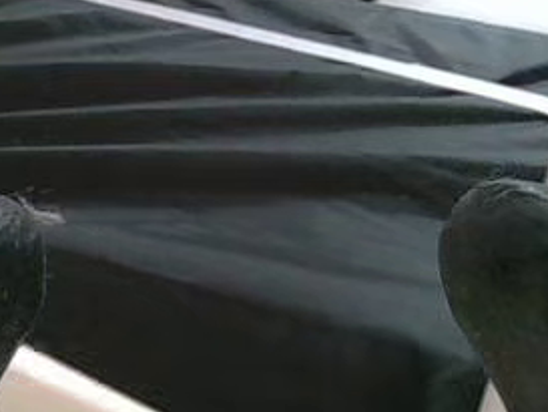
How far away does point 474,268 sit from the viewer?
98 mm

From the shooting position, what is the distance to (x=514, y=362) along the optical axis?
0.089 m

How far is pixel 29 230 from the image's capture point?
0.092 meters

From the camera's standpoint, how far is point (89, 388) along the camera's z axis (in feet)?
0.825
